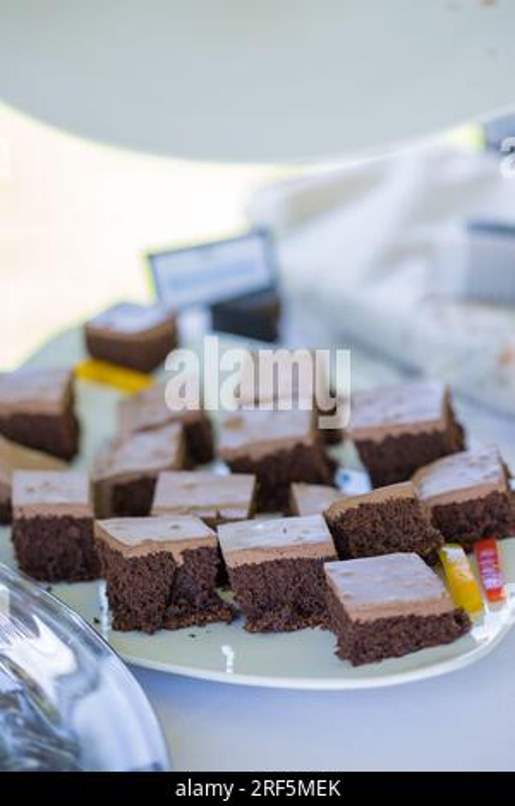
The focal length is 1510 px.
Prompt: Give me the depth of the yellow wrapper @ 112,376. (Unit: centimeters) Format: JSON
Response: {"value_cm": 82.1}

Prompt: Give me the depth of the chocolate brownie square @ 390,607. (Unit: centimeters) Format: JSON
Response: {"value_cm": 56.6}

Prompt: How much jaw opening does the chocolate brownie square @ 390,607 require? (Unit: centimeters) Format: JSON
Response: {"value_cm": 5.3}

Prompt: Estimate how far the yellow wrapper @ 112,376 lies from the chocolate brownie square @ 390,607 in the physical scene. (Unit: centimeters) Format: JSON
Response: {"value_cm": 30.0}

